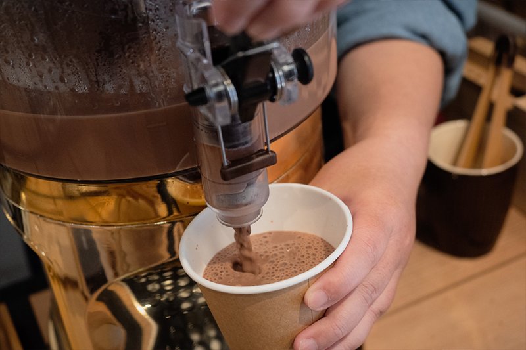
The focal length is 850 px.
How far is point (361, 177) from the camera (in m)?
0.548
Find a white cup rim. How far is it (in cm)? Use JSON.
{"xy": [279, 283], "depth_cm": 43.0}
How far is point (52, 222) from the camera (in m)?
0.498
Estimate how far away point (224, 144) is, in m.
0.420
